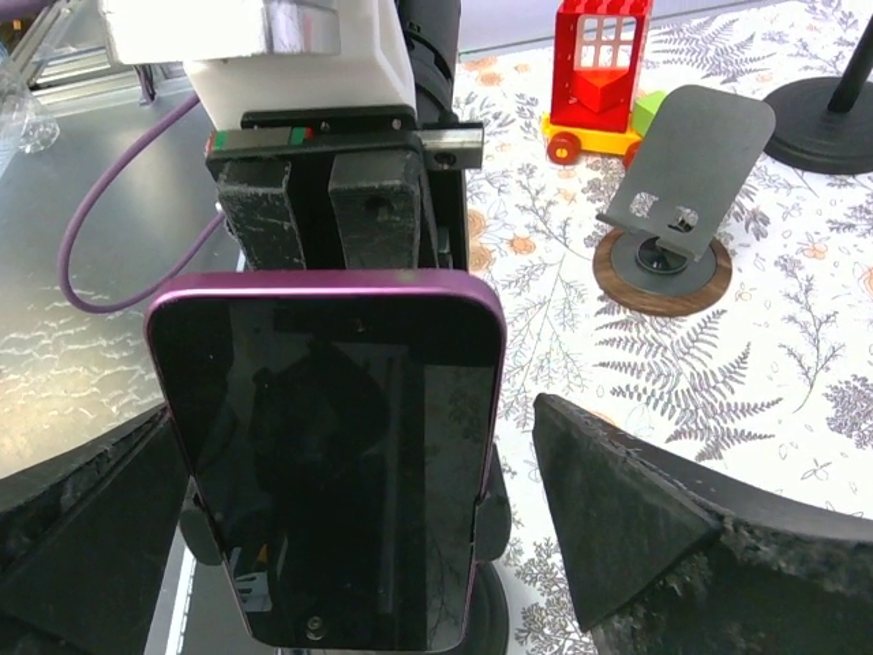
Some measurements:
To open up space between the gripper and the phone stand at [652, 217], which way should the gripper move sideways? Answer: left
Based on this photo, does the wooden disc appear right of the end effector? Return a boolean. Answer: true
